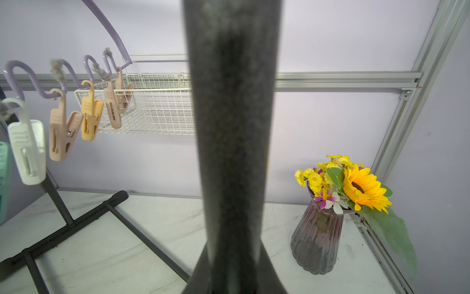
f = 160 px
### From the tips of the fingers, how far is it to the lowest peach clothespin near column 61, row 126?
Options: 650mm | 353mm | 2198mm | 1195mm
353mm

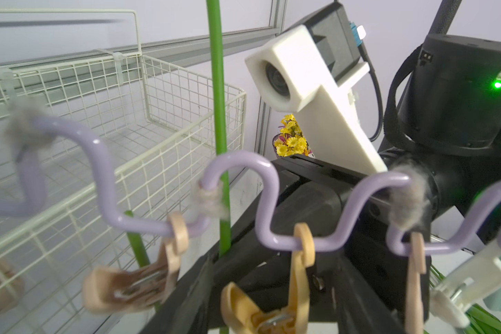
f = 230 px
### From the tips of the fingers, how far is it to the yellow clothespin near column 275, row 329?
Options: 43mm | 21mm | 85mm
21mm

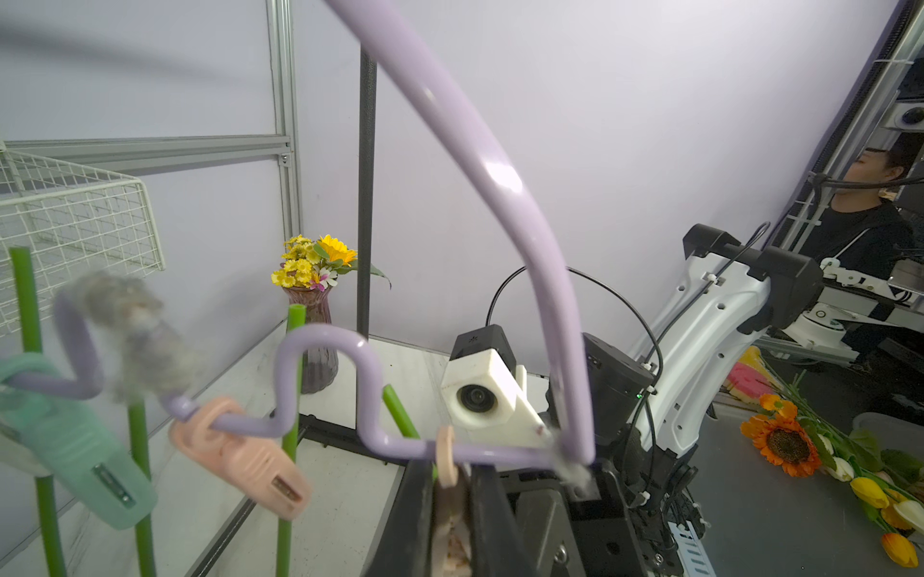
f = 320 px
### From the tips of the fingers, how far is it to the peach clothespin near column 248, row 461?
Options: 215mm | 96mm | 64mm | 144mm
64mm

